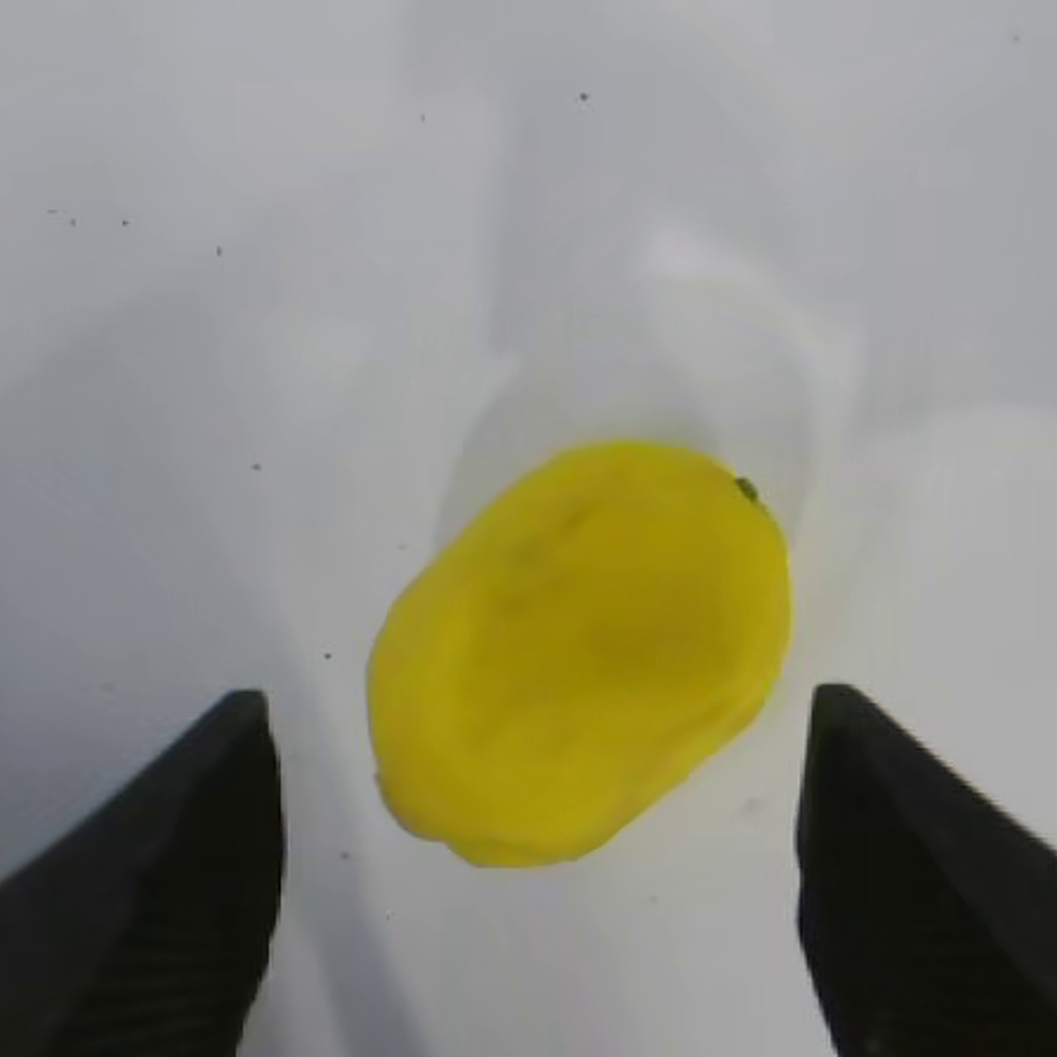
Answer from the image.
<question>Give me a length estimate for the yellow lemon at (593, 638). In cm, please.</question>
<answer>6.8cm</answer>
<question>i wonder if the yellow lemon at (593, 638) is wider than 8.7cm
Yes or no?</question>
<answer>no</answer>
